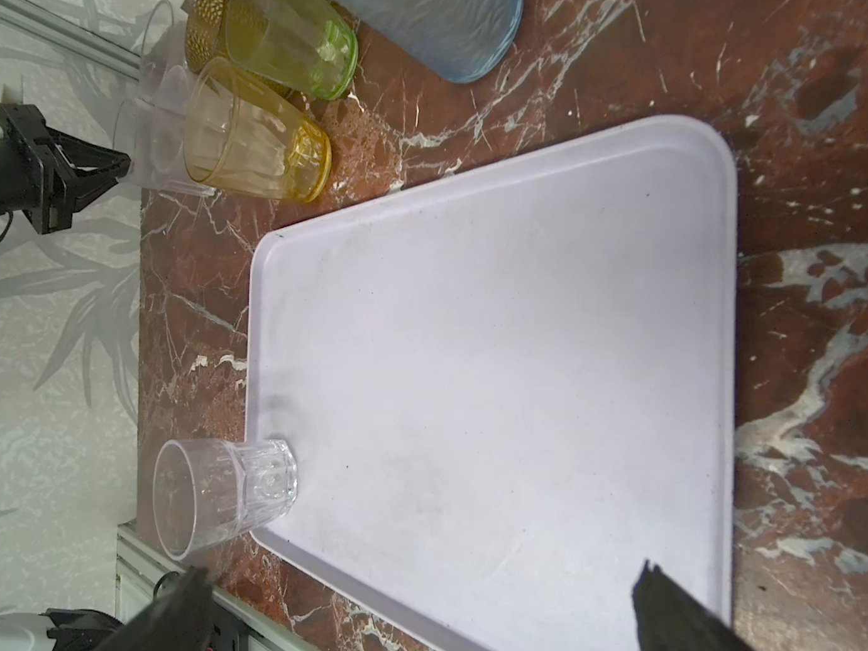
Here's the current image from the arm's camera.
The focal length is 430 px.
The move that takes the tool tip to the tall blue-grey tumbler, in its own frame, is 2.0 cm to the right, 13.4 cm up and 20.9 cm forward.
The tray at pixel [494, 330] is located 17.6 cm from the end effector's fingertips.
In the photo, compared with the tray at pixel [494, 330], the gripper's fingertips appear lower.
